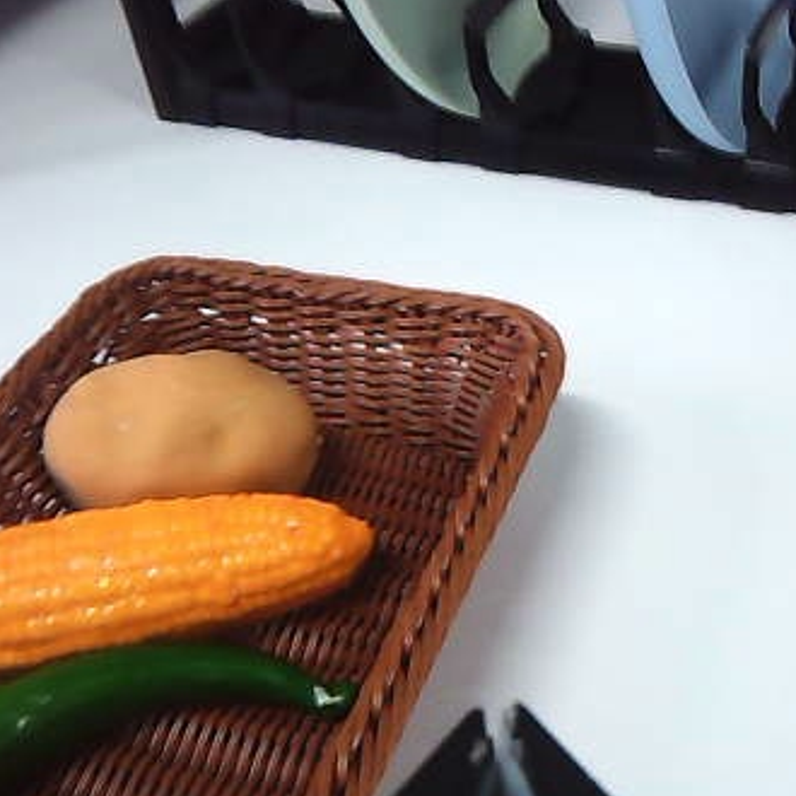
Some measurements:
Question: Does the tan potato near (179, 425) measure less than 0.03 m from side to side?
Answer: No.

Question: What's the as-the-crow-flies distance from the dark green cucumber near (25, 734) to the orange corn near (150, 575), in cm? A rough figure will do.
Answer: 6

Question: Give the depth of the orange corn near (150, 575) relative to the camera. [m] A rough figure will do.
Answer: 0.34

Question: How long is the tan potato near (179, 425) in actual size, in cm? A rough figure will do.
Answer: 9

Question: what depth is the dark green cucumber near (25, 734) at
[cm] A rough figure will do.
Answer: 32

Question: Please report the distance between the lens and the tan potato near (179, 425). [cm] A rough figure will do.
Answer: 36

